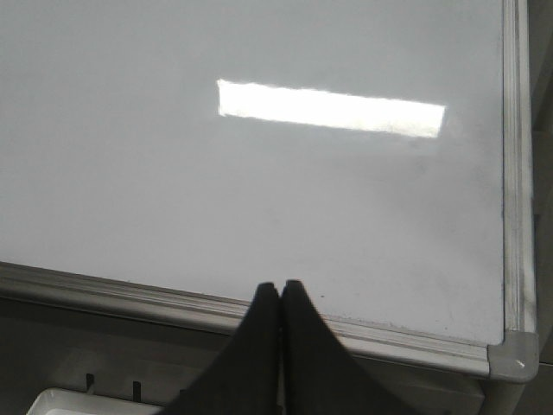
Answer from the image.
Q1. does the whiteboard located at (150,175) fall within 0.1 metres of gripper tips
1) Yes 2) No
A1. 2

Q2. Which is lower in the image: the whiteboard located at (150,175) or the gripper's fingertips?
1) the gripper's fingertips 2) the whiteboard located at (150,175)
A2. 1

